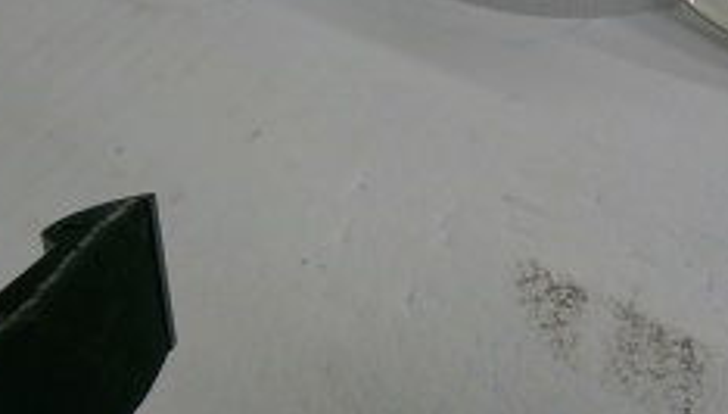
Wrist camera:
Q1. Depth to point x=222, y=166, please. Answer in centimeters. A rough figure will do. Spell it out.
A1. twenty-one centimetres

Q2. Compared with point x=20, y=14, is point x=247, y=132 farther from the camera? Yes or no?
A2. no

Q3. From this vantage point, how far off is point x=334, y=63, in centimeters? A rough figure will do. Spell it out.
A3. twenty-four centimetres

